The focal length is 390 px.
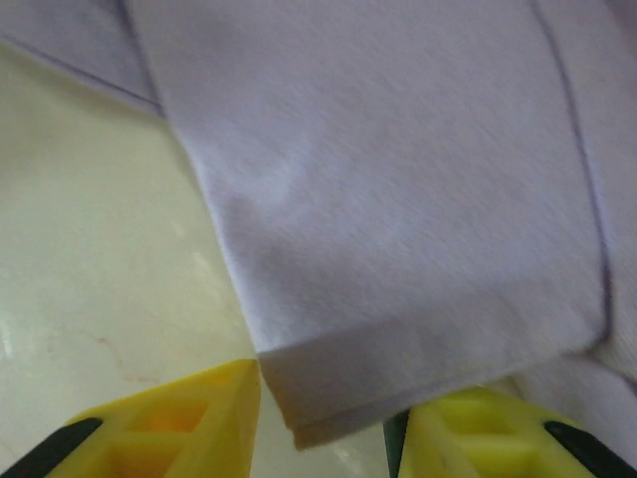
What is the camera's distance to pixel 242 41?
9.4 centimetres

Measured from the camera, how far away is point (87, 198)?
109mm

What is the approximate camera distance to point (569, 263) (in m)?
0.084

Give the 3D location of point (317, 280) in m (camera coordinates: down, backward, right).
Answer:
(0.009, -0.089, 0.000)

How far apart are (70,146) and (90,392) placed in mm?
71

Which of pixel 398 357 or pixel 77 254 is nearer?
pixel 398 357

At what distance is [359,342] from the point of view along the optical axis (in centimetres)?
8.6

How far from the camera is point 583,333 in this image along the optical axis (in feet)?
0.272

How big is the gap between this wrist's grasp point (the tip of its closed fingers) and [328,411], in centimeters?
0.9

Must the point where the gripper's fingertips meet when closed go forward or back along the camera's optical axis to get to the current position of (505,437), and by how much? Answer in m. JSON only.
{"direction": "back", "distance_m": 0.035}

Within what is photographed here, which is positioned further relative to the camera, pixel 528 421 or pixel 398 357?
pixel 398 357

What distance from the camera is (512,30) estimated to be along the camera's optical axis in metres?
0.085

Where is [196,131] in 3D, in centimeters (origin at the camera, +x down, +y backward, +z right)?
(-2.6, -9.6, -3.0)

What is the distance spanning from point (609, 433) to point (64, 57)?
161 mm

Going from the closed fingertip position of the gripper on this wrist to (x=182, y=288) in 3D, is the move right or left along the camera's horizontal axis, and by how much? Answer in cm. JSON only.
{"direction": "left", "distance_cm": 3.7}

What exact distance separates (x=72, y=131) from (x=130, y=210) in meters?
0.028

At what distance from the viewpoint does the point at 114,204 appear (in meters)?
0.107

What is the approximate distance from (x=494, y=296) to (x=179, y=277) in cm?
7.8

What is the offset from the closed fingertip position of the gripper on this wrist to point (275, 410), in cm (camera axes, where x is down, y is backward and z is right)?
(1.2, -0.9, -1.2)

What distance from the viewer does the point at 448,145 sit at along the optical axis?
0.288 ft

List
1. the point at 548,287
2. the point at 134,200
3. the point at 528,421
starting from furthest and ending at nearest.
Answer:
the point at 134,200 > the point at 548,287 > the point at 528,421

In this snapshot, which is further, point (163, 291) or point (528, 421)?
point (163, 291)

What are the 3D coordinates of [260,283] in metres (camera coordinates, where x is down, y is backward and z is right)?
(0.010, -0.090, -0.013)

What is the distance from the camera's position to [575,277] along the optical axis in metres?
0.084

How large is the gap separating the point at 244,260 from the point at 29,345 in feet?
0.257

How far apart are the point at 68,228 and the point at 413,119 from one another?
9.8 cm

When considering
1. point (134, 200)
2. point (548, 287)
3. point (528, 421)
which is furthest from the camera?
point (134, 200)
